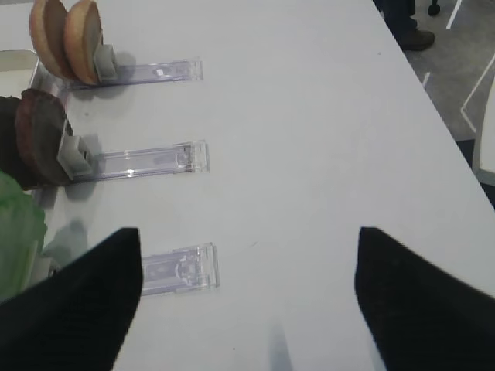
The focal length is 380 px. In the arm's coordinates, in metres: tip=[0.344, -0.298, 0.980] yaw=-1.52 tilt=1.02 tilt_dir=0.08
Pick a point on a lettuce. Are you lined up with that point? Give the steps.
Lettuce: pixel (15, 233)
Where the gripper would land if lowered straight down: (255, 364)
Gap right in the picture: about -0.150 m
Gap up in the picture: about 0.060 m
Picture right, in the arm's axes = (cos(yaw), sin(yaw)) = (cos(-1.52), sin(-1.52)) = (0.051, -0.999)
Picture up, in the arm's axes = (-sin(yaw), cos(yaw)) = (0.999, 0.051)
Move = gap right * picture right + gap up * picture up = -0.150 * (0.051, -0.999) + 0.060 * (0.999, 0.051) = (0.052, 0.153) m
Goal = tip + move = (0.344, -0.298) + (0.052, 0.153) = (0.396, -0.145) m
Distance to move = sqrt(0.052^2 + 0.153^2) = 0.162 m
Lined up (within 0.02 m)? 0.162 >= 0.02, so no
